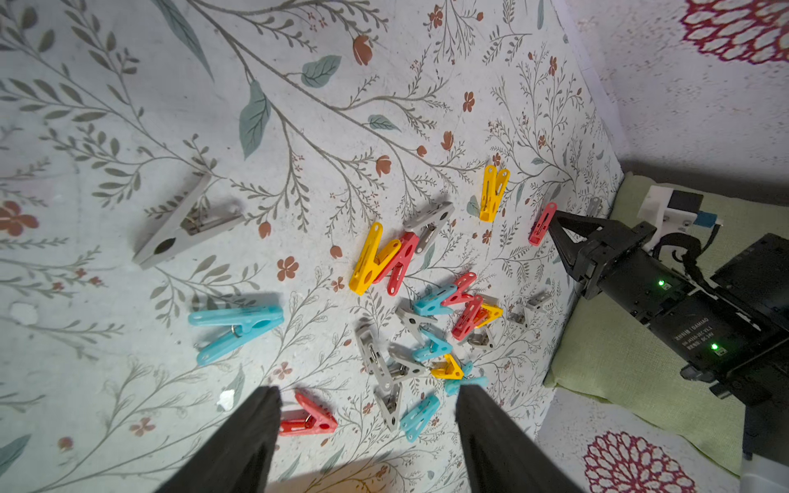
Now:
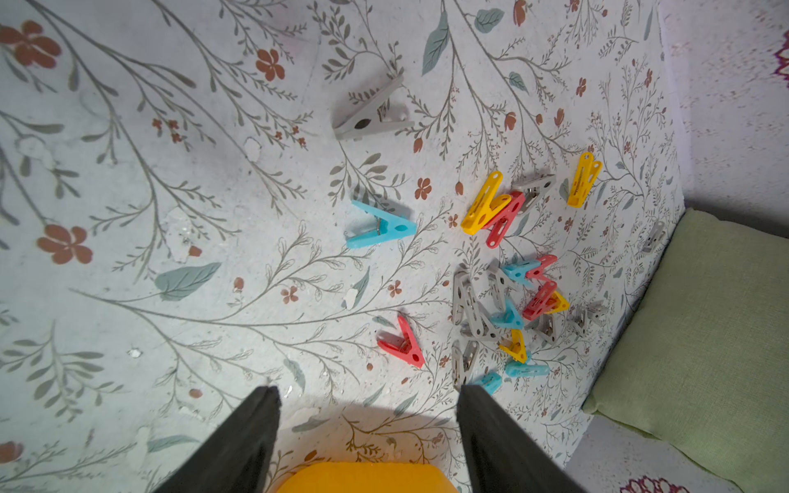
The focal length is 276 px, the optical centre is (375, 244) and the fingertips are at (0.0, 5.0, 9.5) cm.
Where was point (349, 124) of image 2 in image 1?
[148, 250]
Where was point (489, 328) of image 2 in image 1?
[410, 367]
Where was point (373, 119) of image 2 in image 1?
[178, 237]
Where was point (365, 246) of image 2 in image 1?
[227, 349]
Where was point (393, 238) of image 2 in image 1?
[257, 333]
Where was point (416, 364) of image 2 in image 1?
[326, 431]
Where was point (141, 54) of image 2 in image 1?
out of view
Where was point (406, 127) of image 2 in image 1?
[242, 218]
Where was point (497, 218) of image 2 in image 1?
[390, 266]
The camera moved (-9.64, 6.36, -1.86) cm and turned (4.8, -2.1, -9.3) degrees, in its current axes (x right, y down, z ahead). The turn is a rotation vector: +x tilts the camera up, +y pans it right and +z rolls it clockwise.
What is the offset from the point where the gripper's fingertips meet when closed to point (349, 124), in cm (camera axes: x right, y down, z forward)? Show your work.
Same point in image 1: (148, 250)
Lens distortion: small
With the camera's turn undone = (148, 250) rotated by (-4.8, 2.1, 9.3) degrees = (165, 238)
Shift in x = 165 - 349 = -184 px
Pixels from centre = 165 - 375 = -210 px
Depth = (focal length · move right - pixels from centre · move ahead) / shift = (276 · (-9.64) - (-210) · (-1.86)) / (-184) = (-2660.64 - 390.6) / (-184) = -3051.24 / (-184) = 16.6 cm
Right of the camera ≈ -1.5 cm
Down from the camera ≈ -6.8 cm
Offset = (right, down, depth) - fingertips = (-1.5, -6.8, 16.6) - (0.0, 5.0, 9.5) = (-1.5, -11.8, 7.1) cm
Would closing now pinch that exact spot? no
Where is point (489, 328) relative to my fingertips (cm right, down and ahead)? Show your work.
Same point in image 1: (410, 367)
Lens distortion: small
With the camera's turn undone = (410, 367) rotated by (-4.8, 2.1, 9.3) degrees = (399, 402)
Shift in x = 399 - 489 = -90 px
Pixels from centre = 399 - 375 = 24 px
Depth = (focal length · move right - pixels from centre · move ahead) / shift = (276 · (-9.64) - 24 · (-1.86)) / (-90) = (-2660.64 - (-44.64)) / (-90) = -2616 / (-90) = 29.1 cm
Right of the camera ≈ 12.1 cm
Down from the camera ≈ 8.4 cm
Offset = (right, down, depth) - fingertips = (12.1, 8.4, 29.1) - (0.0, 5.0, 9.5) = (12.1, 3.4, 19.6) cm
Would closing now pinch that exact spot? no
